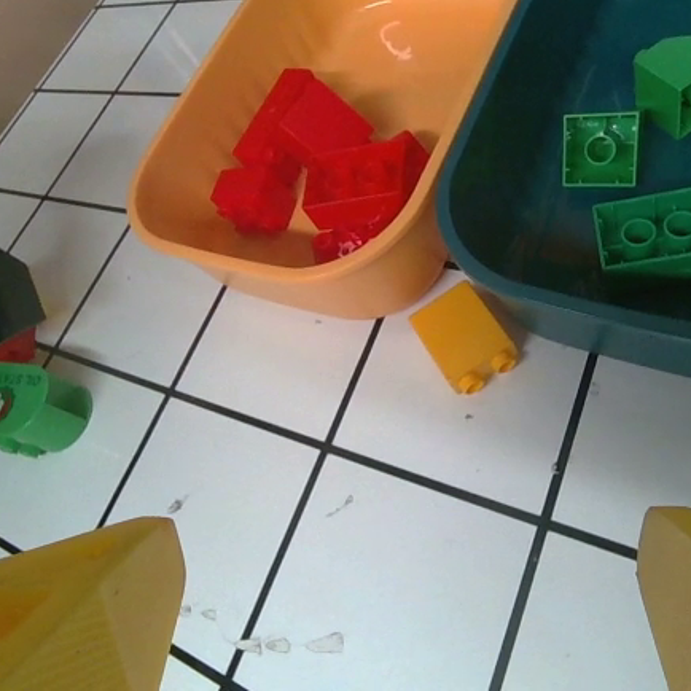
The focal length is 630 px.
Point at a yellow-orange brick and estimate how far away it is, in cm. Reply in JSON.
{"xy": [465, 336], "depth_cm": 26.4}
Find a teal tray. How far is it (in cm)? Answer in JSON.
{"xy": [513, 215], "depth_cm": 28.3}
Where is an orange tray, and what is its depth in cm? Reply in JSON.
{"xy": [362, 39], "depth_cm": 39.9}
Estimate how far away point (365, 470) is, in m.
0.268
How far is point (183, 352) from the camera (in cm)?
33.5
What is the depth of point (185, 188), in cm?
33.0
